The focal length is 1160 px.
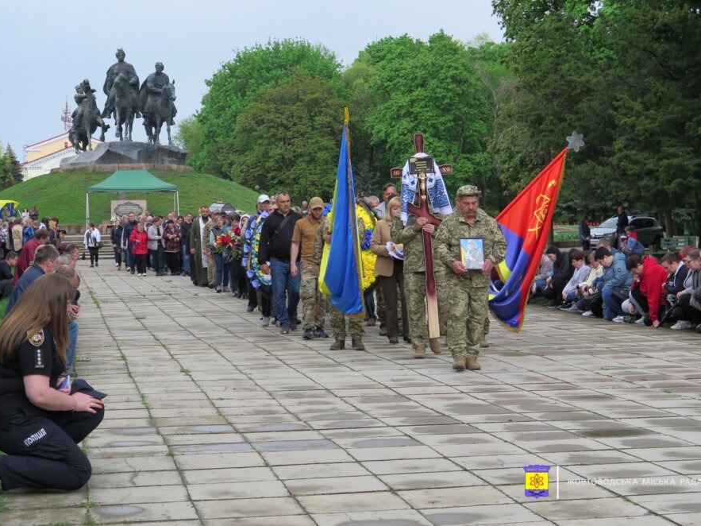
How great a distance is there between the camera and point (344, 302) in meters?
14.0

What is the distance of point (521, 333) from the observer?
52.5ft

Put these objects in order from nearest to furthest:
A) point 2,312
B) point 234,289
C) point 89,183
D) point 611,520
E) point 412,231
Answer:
point 611,520 → point 412,231 → point 2,312 → point 234,289 → point 89,183

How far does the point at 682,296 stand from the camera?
15.5m

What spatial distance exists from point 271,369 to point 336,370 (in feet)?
2.31

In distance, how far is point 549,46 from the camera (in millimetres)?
40769

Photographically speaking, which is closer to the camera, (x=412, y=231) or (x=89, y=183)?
(x=412, y=231)

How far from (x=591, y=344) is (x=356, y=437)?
22.0 ft

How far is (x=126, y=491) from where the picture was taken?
6.72m

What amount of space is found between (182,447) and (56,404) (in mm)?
1571

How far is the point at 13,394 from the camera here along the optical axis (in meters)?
6.66

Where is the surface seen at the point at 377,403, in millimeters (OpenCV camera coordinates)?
(231, 1200, 9906)

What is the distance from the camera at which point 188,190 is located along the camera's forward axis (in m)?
62.5

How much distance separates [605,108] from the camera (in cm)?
3674

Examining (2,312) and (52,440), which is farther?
(2,312)

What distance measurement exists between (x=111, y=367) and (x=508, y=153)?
3747cm

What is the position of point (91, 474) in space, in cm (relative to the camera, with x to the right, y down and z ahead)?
(-158, 129, 705)

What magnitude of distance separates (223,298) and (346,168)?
9998 mm

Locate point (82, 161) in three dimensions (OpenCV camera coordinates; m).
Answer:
(-15.24, -5.77, 65.90)

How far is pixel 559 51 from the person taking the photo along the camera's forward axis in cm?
4046

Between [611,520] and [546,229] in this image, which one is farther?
[546,229]

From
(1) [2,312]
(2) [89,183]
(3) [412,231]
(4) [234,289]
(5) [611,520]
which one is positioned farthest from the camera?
(2) [89,183]

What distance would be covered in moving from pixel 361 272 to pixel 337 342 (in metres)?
0.92
